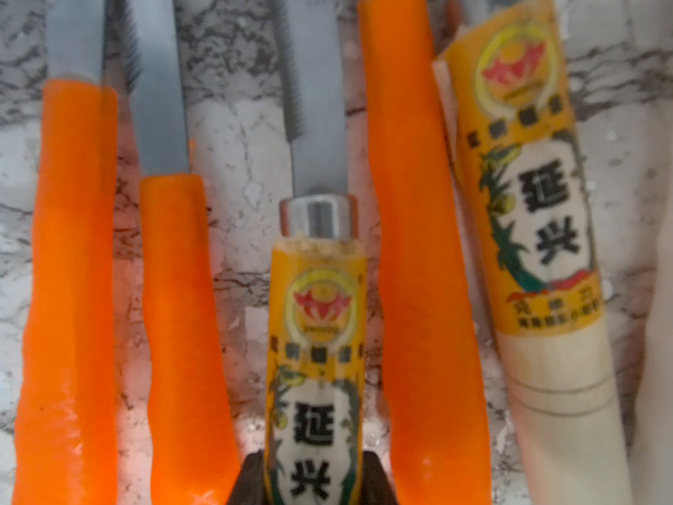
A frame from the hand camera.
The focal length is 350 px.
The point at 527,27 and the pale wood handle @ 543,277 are 5 cm apart.
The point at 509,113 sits 7 cm from the camera.
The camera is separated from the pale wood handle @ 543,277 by 8 cm.
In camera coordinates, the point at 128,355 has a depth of 10 cm.
